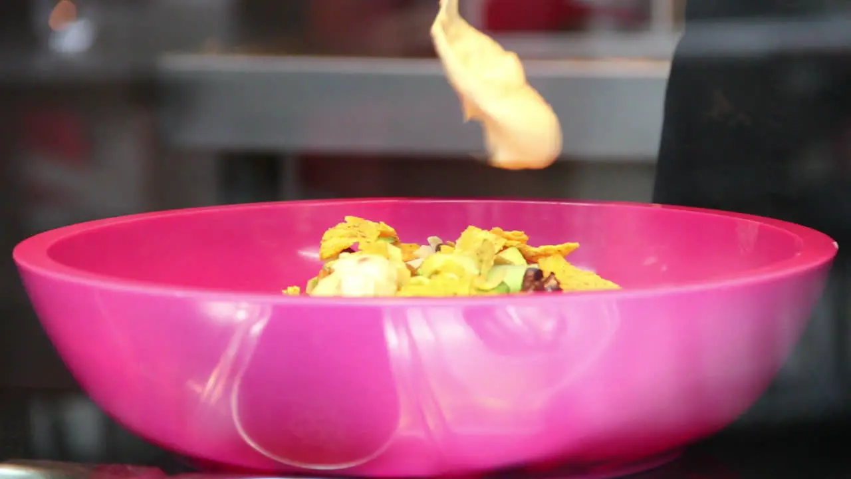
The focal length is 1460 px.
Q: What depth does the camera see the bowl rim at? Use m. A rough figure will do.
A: 0.49 metres
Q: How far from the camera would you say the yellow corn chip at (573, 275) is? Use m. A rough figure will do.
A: 0.58 metres
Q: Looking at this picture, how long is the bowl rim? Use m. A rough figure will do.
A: 0.27 metres
